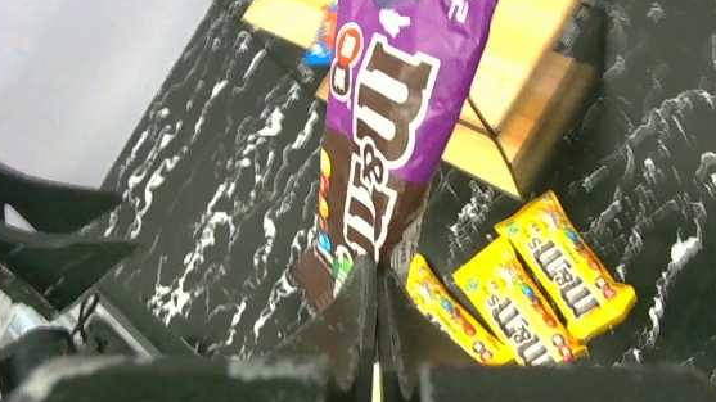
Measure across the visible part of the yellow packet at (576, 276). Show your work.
Actual size ≈ 12.8 cm
Endpoints: (526, 207), (612, 325)
Apparent size = √((612 - 526)² + (325 - 207)²) = 146 px
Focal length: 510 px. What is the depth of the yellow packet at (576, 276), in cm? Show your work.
Depth = focal length × actual size / apparent size = 510 × 12.8 / 146 = 44.7 cm
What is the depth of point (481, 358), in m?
0.074
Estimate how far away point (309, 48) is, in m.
0.426
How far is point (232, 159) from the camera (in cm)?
66.7
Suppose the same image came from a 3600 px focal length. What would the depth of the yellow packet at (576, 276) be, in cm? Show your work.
Depth = focal length × actual size / apparent size = 3600 × 12.8 / 146 = 315.6 cm
